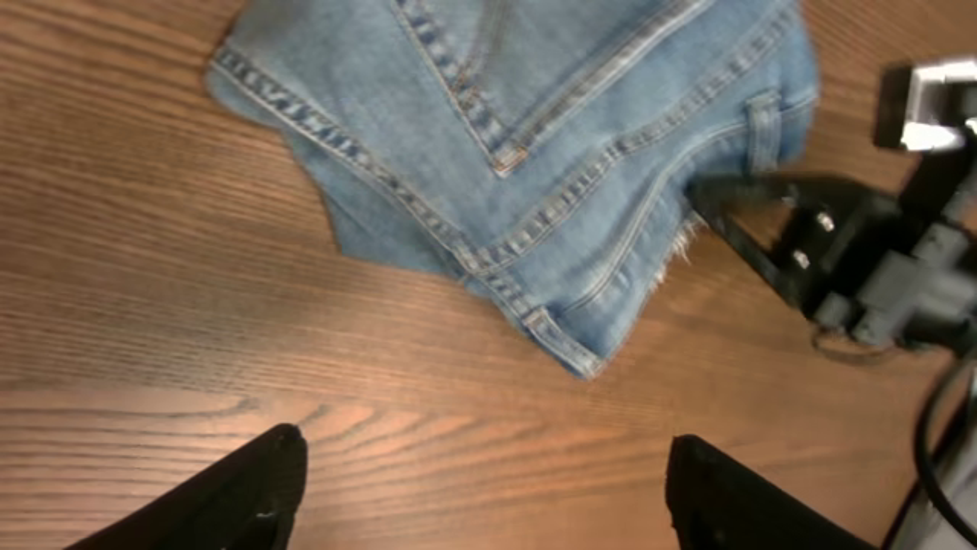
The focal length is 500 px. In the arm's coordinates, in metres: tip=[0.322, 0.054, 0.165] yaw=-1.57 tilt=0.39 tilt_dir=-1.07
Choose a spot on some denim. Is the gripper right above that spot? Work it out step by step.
Denim: at (504, 127)
Spot straight below the gripper: (372, 252)
Error right in the image ≈ 0.064 m
Error up in the image ≈ 0.063 m
Image right, in the arm's axes = (cos(yaw), sin(yaw)) = (cos(-1.57), sin(-1.57)) = (0.001, -1.000)
Image up, in the arm's axes = (-sin(yaw), cos(yaw)) = (1.000, 0.001)
Move = error right · image right + error up · image up = 0.064 · (0.001, -1.000) + 0.063 · (1.000, 0.001) = (0.063, -0.064) m
New position = tip + move = (0.322, 0.054) + (0.063, -0.064) = (0.385, -0.010) m
Length of the move = √(0.063² + (-0.064)²) = 0.090 m
Lined up (within 0.02 m)? 0.090 ≥ 0.02, so no
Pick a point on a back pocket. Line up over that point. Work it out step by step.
Back pocket: at (527, 55)
Spot straight below the gripper: (372, 252)
Error right in the image ≈ 0.079 m
Error up in the image ≈ 0.098 m
Image right, in the arm's axes = (cos(yaw), sin(yaw)) = (cos(-1.57), sin(-1.57)) = (0.001, -1.000)
Image up, in the arm's axes = (-sin(yaw), cos(yaw)) = (1.000, 0.001)
Move = error right · image right + error up · image up = 0.079 · (0.001, -1.000) + 0.098 · (1.000, 0.001) = (0.098, -0.079) m
New position = tip + move = (0.322, 0.054) + (0.098, -0.079) = (0.420, -0.025) m
Length of the move = √(0.098² + (-0.079)²) = 0.126 m
Lined up to begin with (within 0.02 m)? 0.126 ≥ 0.02, so no
